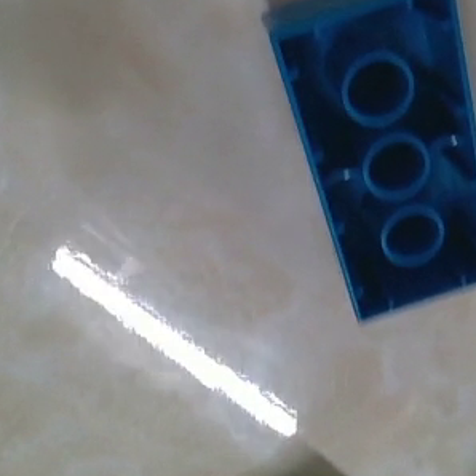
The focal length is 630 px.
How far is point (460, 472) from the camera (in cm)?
19.5
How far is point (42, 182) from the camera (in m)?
0.133
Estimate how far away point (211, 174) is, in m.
0.138
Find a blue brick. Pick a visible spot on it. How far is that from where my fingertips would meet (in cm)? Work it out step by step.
Where the fingertips would meet: pixel (301, 428), depth ≈ 9.4 cm
Blue brick: pixel (372, 61), depth ≈ 10.8 cm
Ahead = object depth − fingertip depth = 10.8 − 9.4 = 1.4 cm
Right of the fingertips ≈ 1.2 cm
Down from the fingertips ≈ -5.8 cm
Distance = √(ahead² + right² + down²) = √(1.4² + 1.2² + (-5.8)²) = 6.1 cm
